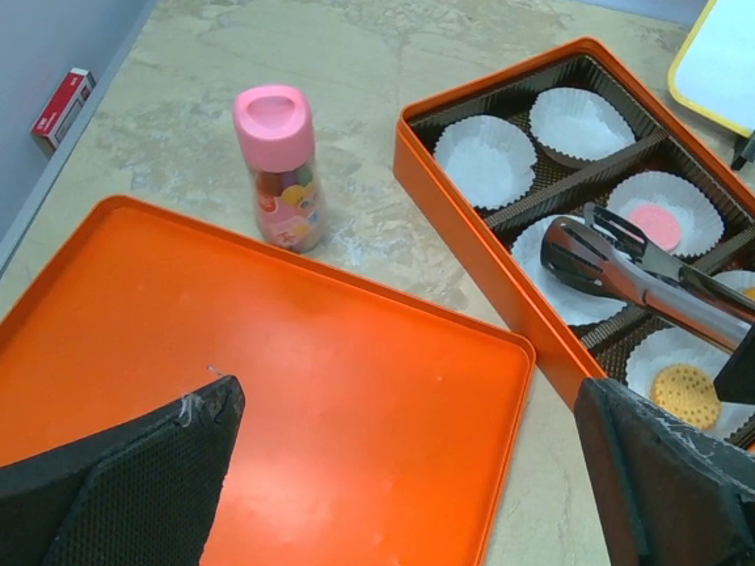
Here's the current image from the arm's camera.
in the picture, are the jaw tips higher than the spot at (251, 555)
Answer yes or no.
Yes
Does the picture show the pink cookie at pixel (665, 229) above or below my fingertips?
Above
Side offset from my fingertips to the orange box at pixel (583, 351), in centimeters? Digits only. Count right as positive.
8.7
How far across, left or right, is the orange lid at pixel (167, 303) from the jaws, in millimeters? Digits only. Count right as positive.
-181
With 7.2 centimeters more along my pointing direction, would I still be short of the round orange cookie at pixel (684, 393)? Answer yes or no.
Yes
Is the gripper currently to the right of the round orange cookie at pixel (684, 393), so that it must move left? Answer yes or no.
No
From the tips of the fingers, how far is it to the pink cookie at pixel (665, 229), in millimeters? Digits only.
352
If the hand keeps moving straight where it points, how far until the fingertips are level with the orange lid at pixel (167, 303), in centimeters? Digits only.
16.6
